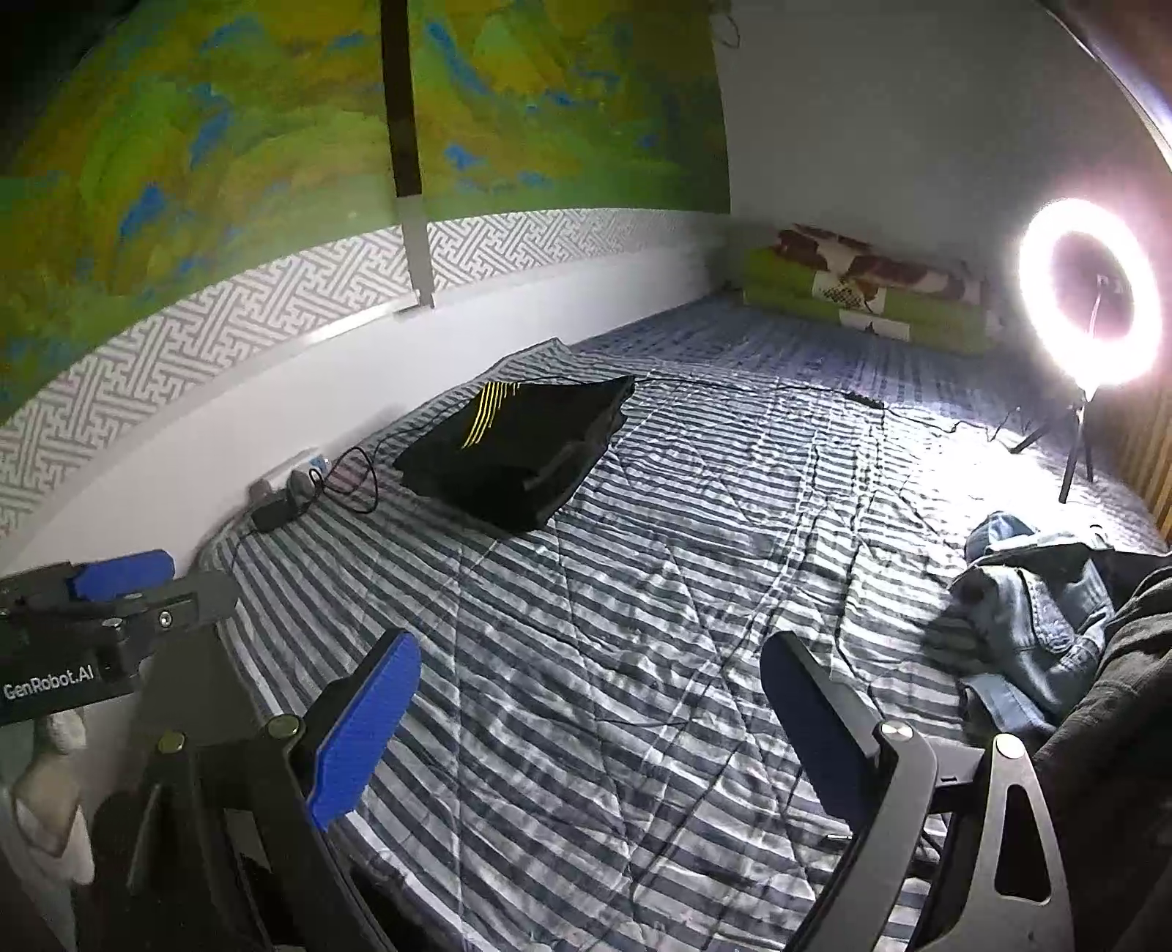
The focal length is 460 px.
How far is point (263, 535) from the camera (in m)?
0.524
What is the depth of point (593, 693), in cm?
30.9
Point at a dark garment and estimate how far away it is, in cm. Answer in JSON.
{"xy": [518, 447], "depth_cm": 51.4}
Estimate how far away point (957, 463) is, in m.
0.481
